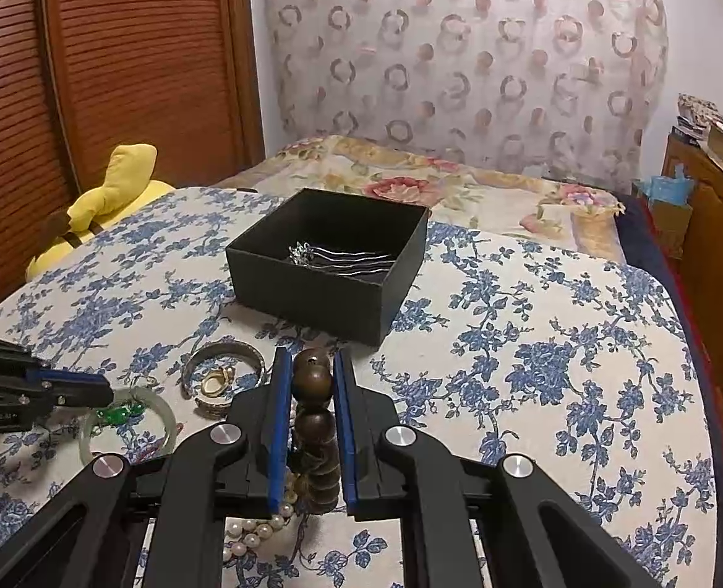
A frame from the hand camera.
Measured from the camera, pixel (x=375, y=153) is 140.6 centimetres away.
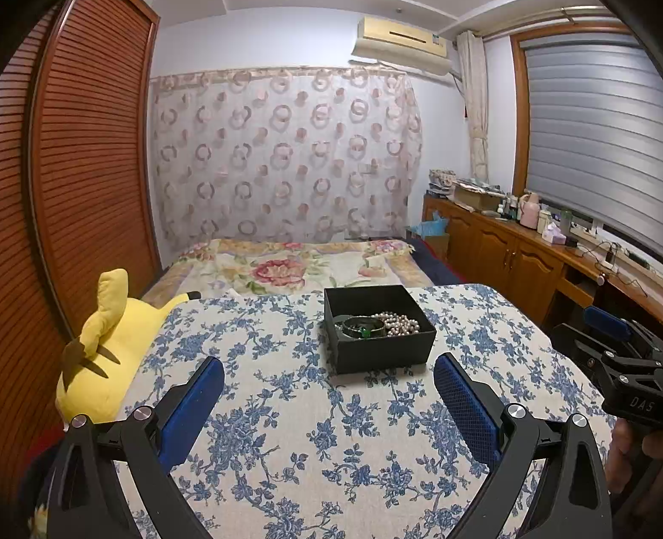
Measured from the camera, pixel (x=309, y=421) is 24.5 centimetres away.
